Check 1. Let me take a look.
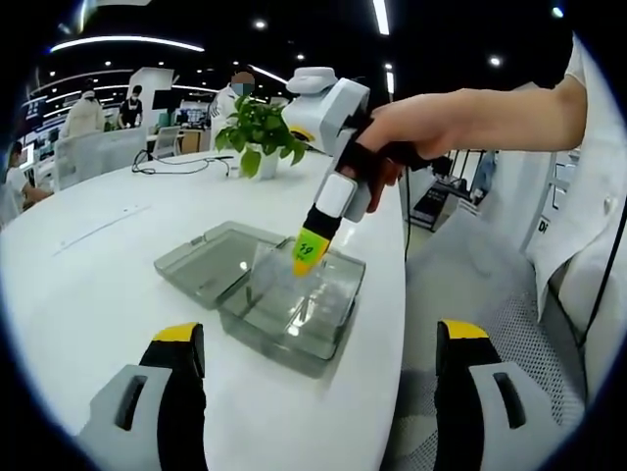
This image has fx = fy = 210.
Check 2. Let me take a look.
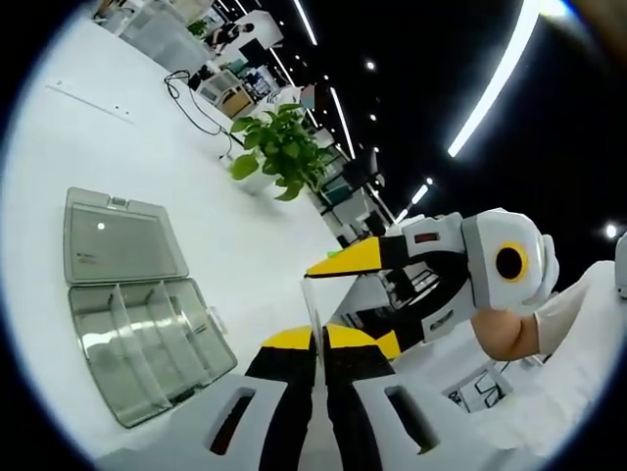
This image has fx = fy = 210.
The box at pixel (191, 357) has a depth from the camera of 17.4 cm.
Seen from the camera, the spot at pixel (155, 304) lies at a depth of 17.4 cm.
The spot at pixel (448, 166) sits 305.2 cm from the camera.
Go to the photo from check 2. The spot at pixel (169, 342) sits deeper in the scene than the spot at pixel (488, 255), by 5.2 cm.
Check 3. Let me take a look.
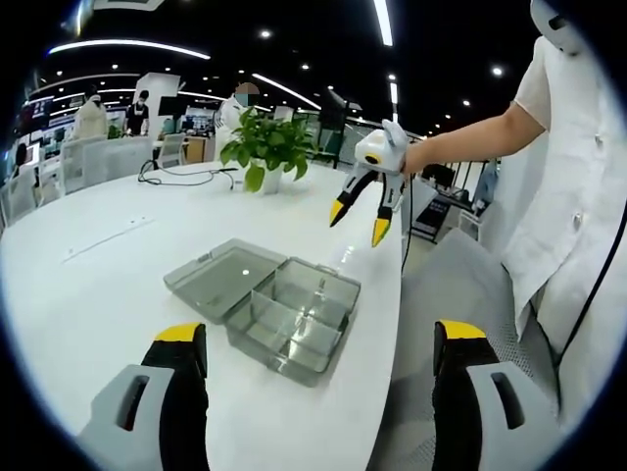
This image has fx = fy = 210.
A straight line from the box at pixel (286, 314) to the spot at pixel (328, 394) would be 10.8 cm long.
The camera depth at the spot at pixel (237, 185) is 76.9 cm.
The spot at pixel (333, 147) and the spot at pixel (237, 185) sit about 148.7 cm from each other.
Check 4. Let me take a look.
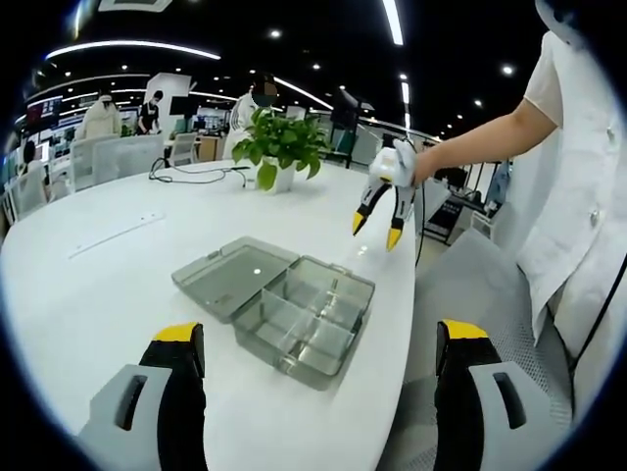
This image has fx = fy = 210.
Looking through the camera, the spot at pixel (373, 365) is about 20.1 cm away.
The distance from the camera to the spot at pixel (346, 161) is 208.0 cm.
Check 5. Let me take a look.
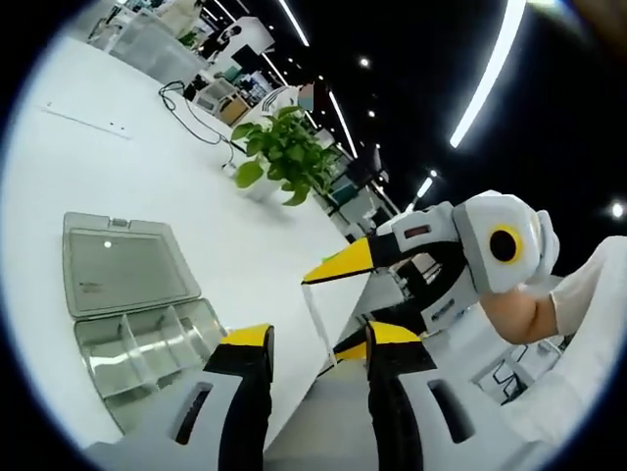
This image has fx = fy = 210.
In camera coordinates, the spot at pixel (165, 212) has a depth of 27.3 cm.
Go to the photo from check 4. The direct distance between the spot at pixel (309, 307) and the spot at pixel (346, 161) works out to 203.2 cm.
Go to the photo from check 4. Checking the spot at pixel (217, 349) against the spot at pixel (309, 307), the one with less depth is the spot at pixel (217, 349).
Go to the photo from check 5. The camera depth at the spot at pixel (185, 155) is 42.8 cm.
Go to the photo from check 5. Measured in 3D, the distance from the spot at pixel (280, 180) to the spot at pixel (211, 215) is 30.8 cm.
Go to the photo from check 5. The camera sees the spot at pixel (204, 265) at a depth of 28.8 cm.
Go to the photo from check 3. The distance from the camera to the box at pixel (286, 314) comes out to 23.4 cm.
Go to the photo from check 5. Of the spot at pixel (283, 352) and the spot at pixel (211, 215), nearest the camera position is the spot at pixel (283, 352).
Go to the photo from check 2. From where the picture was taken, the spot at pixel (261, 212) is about 65.3 cm away.
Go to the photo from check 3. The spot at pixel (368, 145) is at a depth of 28.4 cm.
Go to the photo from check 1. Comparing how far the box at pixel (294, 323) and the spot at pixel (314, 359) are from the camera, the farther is the box at pixel (294, 323).
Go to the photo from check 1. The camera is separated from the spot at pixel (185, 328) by 7.9 cm.
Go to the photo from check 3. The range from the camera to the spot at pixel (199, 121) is 403.9 cm.
